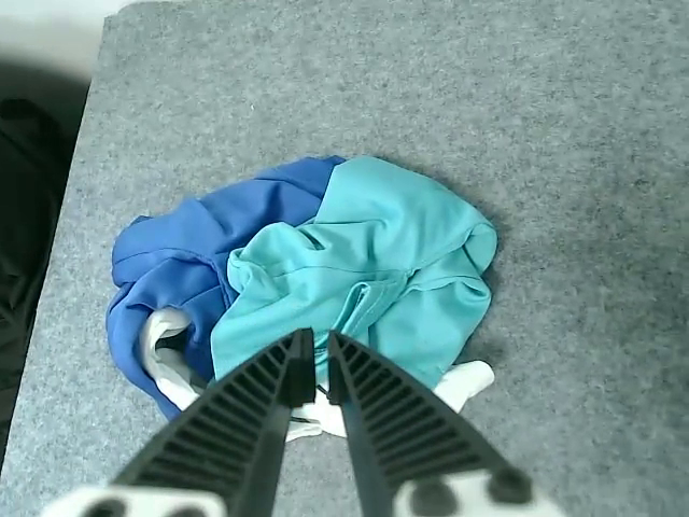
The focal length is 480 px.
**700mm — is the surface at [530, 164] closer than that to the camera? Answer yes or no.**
Yes

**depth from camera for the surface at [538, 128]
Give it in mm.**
344

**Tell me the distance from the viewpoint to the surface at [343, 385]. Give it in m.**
0.112

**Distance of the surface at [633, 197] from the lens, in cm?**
31.2

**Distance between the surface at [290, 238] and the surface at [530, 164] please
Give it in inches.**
6.9

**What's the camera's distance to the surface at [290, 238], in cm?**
30.4

